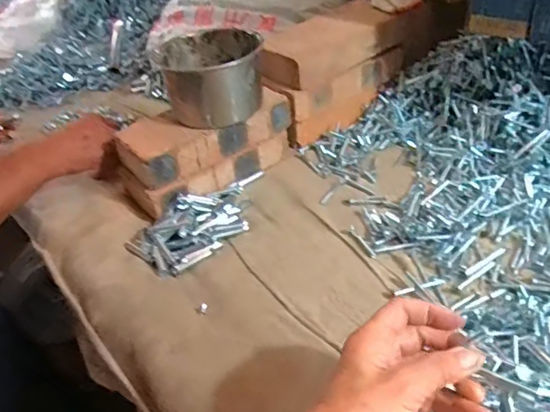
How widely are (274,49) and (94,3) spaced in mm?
932

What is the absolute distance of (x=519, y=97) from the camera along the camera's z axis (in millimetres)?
691

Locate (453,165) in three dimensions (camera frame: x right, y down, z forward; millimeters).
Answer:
(246, -56, 696)

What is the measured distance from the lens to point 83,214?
0.76m

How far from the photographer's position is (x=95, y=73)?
108.6 cm

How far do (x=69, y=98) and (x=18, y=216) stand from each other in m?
0.39

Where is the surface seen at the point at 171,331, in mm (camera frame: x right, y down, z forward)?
(-107, 130, 521)

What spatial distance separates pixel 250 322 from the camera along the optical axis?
0.52 metres

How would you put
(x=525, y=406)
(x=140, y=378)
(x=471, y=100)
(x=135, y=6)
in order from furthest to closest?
1. (x=135, y=6)
2. (x=471, y=100)
3. (x=140, y=378)
4. (x=525, y=406)

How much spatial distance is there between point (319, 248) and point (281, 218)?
8.5 centimetres

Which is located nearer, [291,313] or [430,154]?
[291,313]

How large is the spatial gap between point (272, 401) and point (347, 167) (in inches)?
15.08

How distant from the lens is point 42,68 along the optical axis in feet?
3.47

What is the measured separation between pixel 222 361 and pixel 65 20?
126.3 centimetres

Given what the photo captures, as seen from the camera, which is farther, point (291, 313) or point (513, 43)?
point (513, 43)

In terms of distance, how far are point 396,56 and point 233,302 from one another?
1.678 ft

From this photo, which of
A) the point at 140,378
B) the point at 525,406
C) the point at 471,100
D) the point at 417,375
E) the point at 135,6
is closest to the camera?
the point at 417,375

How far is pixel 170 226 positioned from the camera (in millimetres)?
653

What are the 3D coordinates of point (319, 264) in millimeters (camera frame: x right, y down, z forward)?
(51, 67, 577)

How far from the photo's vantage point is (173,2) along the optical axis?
3.643 ft

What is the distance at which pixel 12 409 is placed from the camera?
1.16 meters

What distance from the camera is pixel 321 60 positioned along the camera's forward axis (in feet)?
2.45

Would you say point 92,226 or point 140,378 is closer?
point 140,378
